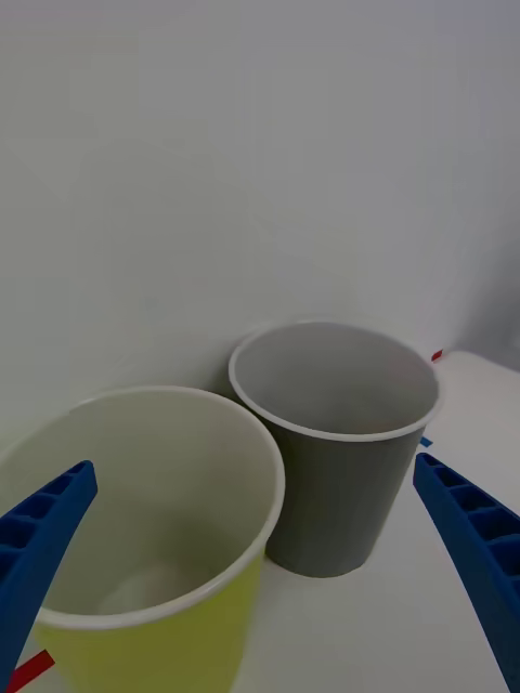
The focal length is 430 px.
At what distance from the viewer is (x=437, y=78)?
50.3cm

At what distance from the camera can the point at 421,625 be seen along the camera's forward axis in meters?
0.43

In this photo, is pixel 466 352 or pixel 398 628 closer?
pixel 398 628

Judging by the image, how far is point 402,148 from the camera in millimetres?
516

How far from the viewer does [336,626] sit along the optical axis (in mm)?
426

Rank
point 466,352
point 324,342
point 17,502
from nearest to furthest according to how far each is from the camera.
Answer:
point 17,502
point 324,342
point 466,352

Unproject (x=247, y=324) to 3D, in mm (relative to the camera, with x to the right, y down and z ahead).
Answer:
(-12, -27, 464)

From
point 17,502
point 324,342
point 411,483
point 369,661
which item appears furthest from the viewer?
point 411,483

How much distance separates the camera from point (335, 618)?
1.419 ft

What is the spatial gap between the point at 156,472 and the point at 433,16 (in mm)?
561

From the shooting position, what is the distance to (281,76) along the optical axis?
0.37m

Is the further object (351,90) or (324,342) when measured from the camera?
(324,342)

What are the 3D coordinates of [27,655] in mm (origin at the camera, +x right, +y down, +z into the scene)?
(-218, 291, 399)

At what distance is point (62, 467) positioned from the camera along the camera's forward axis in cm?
35.2

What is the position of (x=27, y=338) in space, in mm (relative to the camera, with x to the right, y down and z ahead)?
(-171, -8, 313)

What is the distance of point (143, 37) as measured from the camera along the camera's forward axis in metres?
0.29

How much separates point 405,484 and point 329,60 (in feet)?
1.70

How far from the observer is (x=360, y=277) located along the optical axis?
57.0 centimetres

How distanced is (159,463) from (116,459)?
40mm

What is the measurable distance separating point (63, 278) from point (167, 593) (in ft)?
1.09

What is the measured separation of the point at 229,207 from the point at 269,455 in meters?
0.22

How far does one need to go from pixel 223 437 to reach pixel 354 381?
20.6 centimetres

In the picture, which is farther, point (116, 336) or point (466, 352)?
point (466, 352)
